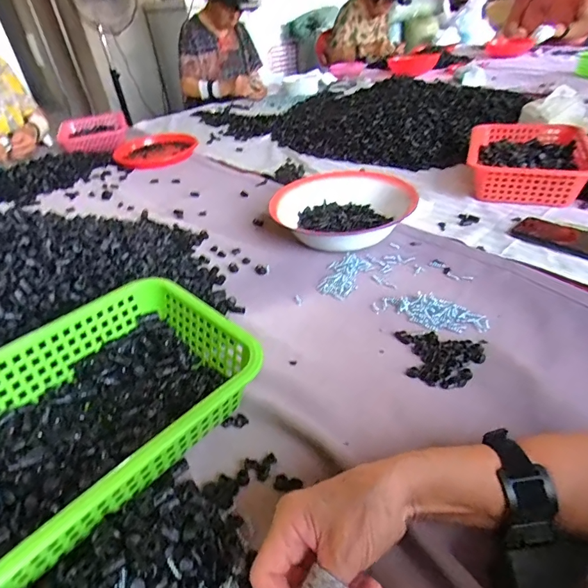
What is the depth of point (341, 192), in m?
0.71
